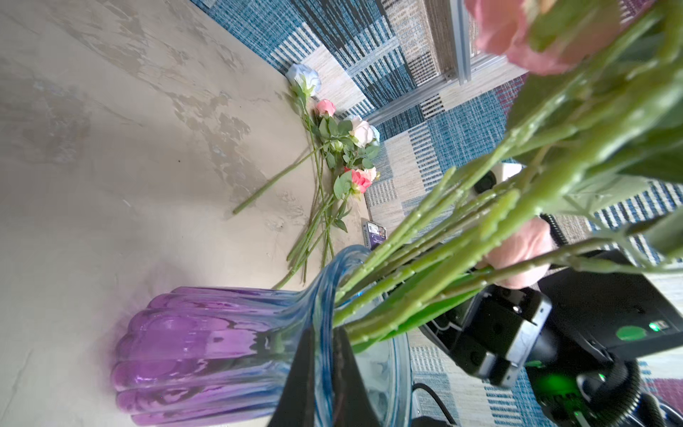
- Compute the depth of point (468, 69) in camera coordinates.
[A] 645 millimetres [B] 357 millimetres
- A
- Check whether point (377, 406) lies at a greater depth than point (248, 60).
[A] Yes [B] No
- B
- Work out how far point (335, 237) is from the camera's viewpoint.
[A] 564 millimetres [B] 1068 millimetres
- A
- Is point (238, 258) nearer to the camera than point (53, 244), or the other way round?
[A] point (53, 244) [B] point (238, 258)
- A
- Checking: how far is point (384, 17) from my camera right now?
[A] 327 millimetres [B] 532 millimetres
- B
